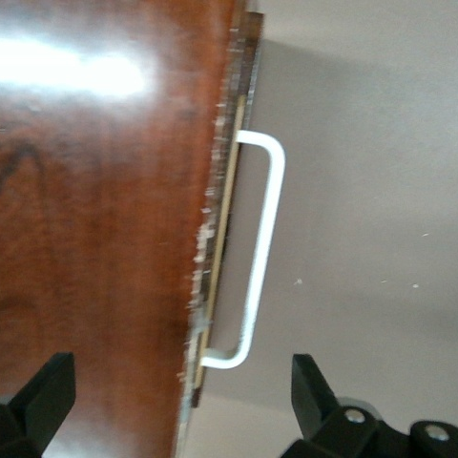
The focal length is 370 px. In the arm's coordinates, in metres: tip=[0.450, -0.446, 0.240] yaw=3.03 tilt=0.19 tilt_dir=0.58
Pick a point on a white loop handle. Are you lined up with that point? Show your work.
White loop handle: pixel (215, 358)
Where the gripper would land: (199, 327)
Offset right in the picture ≈ -0.004 m
Offset up in the picture ≈ -0.070 m
Picture right, in the arm's axes = (cos(yaw), sin(yaw)) = (cos(3.03), sin(3.03)) = (-0.994, 0.111)
Picture up, in the arm's axes = (-sin(yaw), cos(yaw)) = (-0.111, -0.994)
Move = offset right × picture right + offset up × picture up = -0.004 × (-0.994, 0.111) + (-0.070) × (-0.111, -0.994) = (0.012, 0.069) m
Target = tip + move = (0.450, -0.446) + (0.012, 0.069) = (0.462, -0.377) m
Length of the move = √(0.012² + 0.069²) = 0.070 m
Lined up (within 0.02 m)? 0.070 ≥ 0.02, so no
